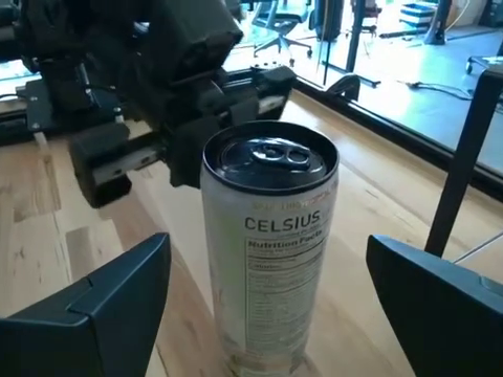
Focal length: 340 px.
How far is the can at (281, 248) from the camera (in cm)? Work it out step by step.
Actual size ≈ 5.3 cm
Edge pixels: (208, 248), (325, 248)
Size in pixels = 325 - 208 = 117 px
Distance from the camera = focal length · actual size / size in pixels = 340 · 5.3 / 117 = 15.4 cm
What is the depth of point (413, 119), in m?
2.534
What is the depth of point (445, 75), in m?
3.226
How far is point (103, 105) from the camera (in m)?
0.494
